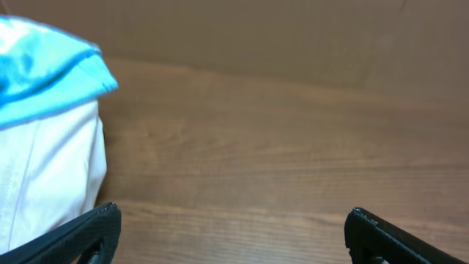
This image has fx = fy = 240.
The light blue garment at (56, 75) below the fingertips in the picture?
no

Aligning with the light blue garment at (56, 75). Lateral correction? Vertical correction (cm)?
left: 18.1 centimetres and up: 1.9 centimetres

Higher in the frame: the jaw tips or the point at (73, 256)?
the jaw tips

